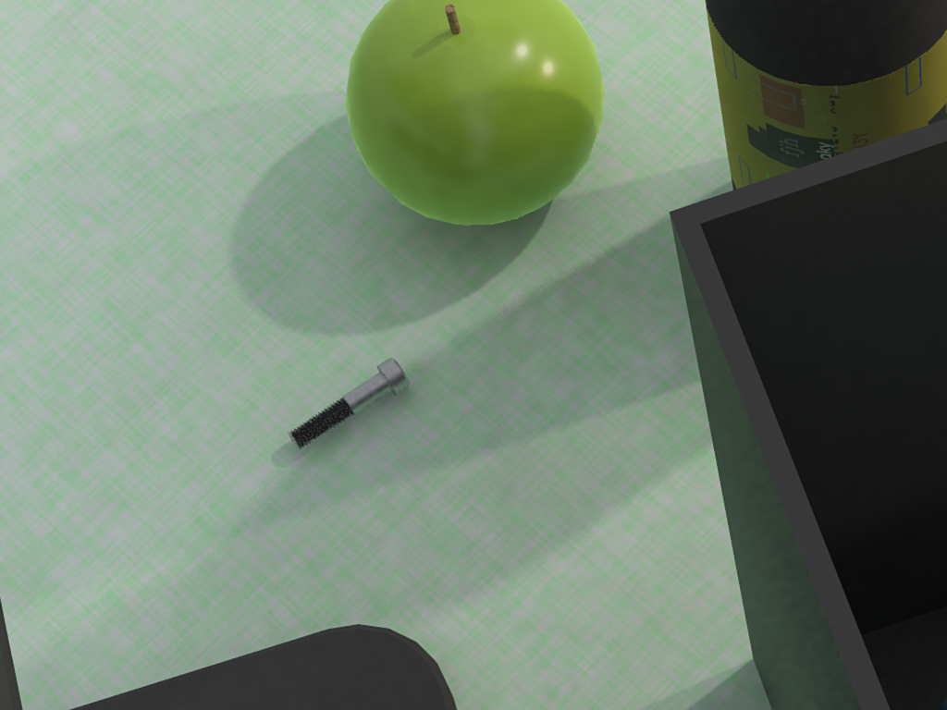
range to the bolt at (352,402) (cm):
75
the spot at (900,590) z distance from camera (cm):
68
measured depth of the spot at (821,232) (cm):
53
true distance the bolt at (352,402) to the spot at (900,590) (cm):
15
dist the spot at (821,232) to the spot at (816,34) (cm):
11
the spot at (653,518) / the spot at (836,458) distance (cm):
12
